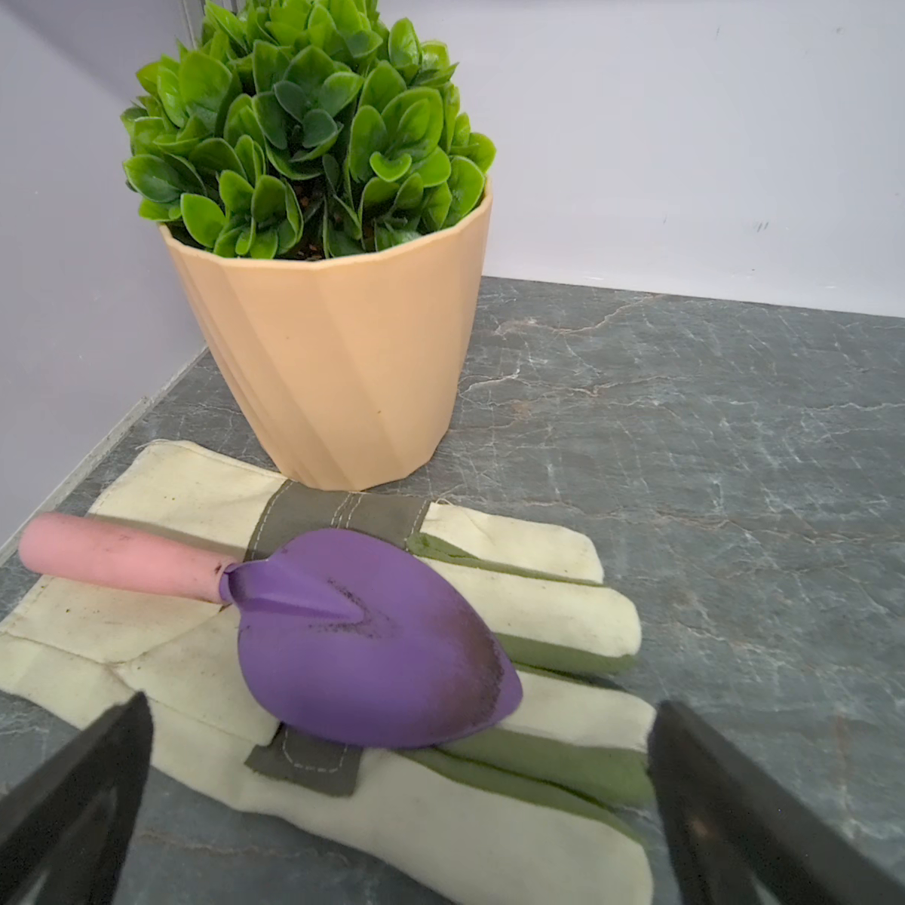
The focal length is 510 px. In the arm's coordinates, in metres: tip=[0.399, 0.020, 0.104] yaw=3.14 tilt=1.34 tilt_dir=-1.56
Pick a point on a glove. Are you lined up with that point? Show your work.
Glove: at (477, 823)
Where the gripper would land if lowered vertically: (396, 870)
Error right in the image ≈ 0.025 m
Error up in the image ≈ 0.009 m
Image right, in the arm's axes = (cos(yaw), sin(yaw)) = (cos(3.14), sin(3.14)) = (-1.000, 0.002)
Image up, in the arm's axes = (-sin(yaw), cos(yaw)) = (-0.002, -1.000)
Move = error right × image right + error up × image up = 0.025 × (-1.000, 0.002) + 0.009 × (-0.002, -1.000) = (-0.025, -0.009) m
Goal = tip + move = (0.399, 0.020) + (-0.025, -0.009) = (0.374, 0.011) m
Length of the move = √((-0.025)² + (-0.009)²) = 0.027 m
Lined up (within 0.02 m)? 0.027 ≥ 0.02, so no
